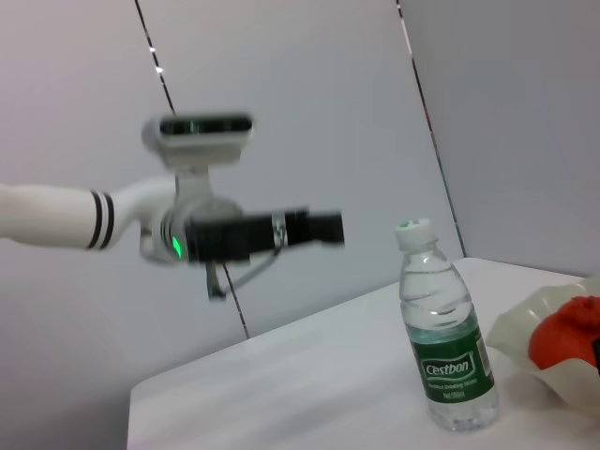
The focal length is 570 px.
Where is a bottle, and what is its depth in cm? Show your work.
Location: (445, 355)
Opposite edges: (411, 220), (472, 430)
Span in the image = sqrt((472 - 411)^2 + (430 - 220)^2) = 219 px
Physical span: about 17.9 cm
Distance = focal length * physical span / span in the image = 570 * 17.9 / 219 = 46.6 cm
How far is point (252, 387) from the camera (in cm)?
69.9
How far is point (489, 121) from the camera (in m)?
0.804
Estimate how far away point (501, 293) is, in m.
0.765
